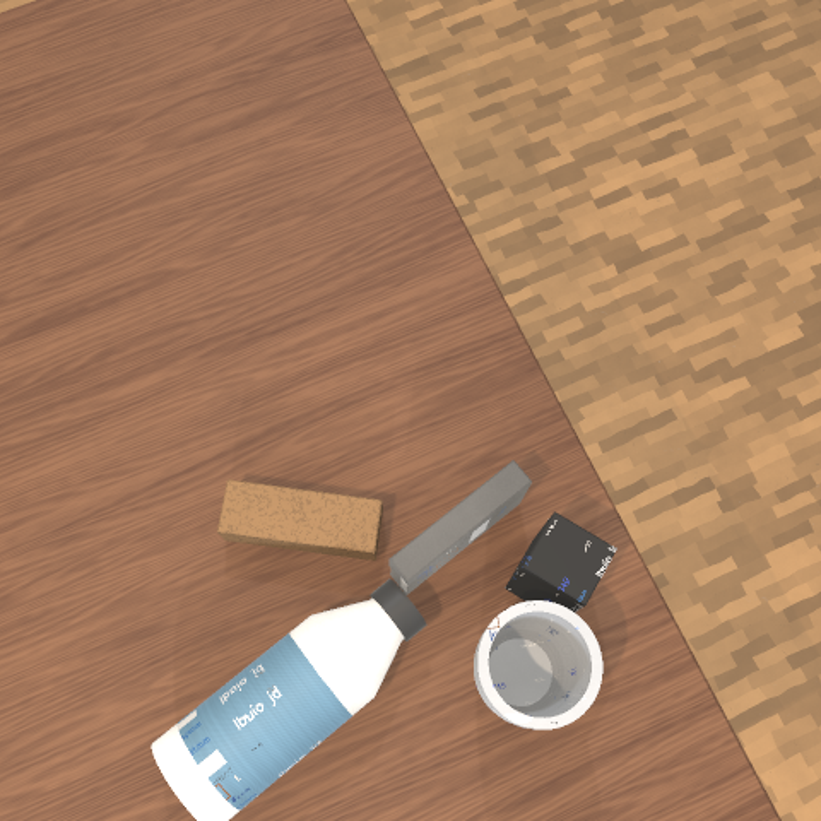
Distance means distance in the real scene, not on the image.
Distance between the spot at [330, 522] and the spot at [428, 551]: 2 inches
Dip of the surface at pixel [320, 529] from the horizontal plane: 0°
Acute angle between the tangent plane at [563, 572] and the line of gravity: 90°
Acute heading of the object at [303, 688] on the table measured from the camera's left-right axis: 39°
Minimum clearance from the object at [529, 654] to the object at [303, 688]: 1 inch
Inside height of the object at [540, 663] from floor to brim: 3 inches
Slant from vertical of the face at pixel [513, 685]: 90°
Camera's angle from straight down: 18°
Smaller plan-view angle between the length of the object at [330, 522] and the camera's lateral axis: 7°
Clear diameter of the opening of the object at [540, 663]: 2 inches
